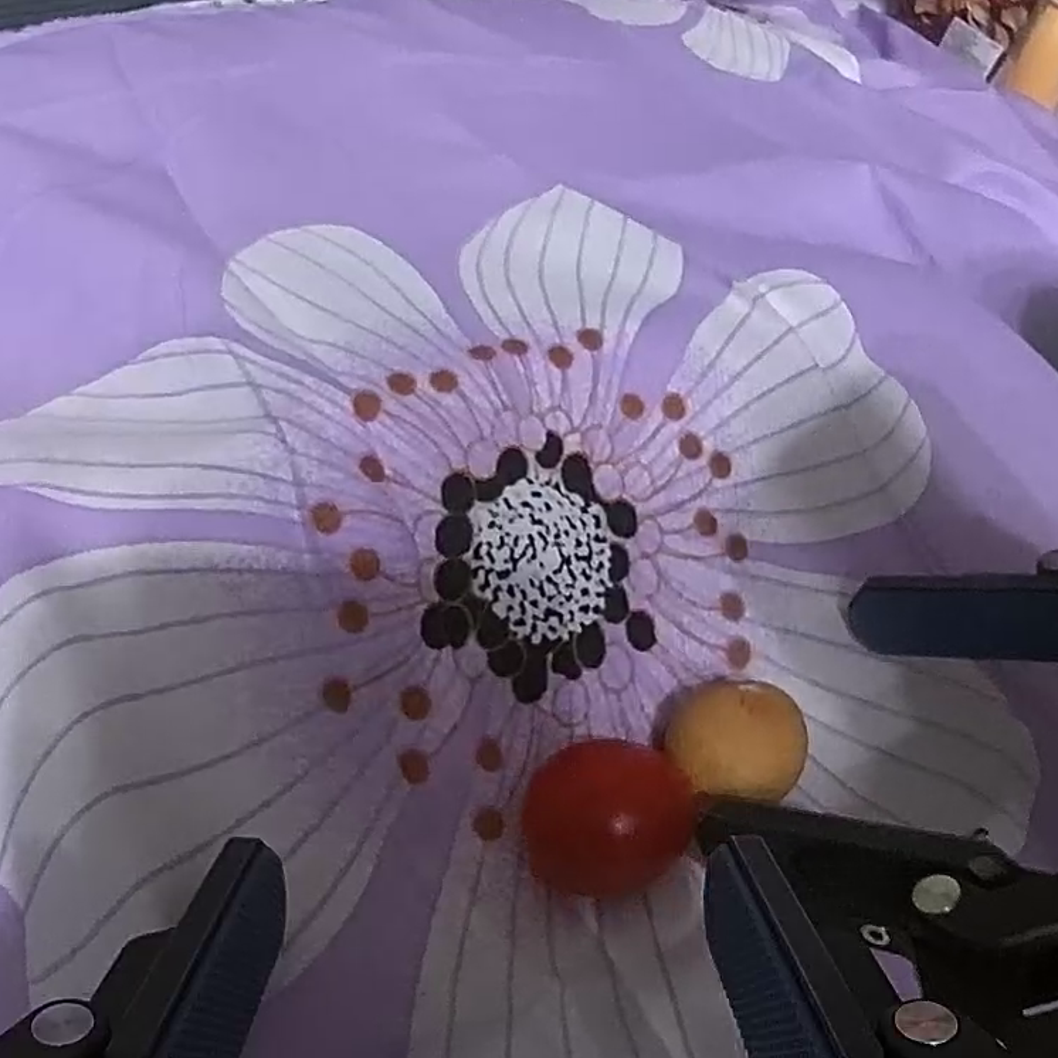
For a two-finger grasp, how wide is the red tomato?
29 millimetres
